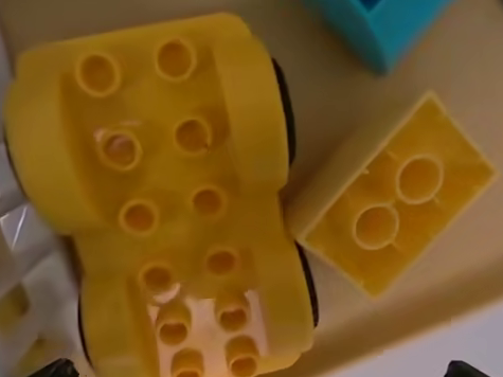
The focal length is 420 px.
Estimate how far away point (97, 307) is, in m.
0.094
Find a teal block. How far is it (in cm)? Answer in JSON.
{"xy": [381, 13], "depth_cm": 9.2}
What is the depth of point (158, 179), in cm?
9.4
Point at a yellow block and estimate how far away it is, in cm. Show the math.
Pixel: (394, 195)
Edge pixels: (325, 258), (455, 124)
Size in pixels = √((455 − 325)² + (258 − 124)²) = 187 px
Actual size ≈ 4.7 cm
Depth = focal length × actual size / size in pixels = 420 × 4.7 / 187 = 10.6 cm
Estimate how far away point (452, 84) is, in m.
0.120
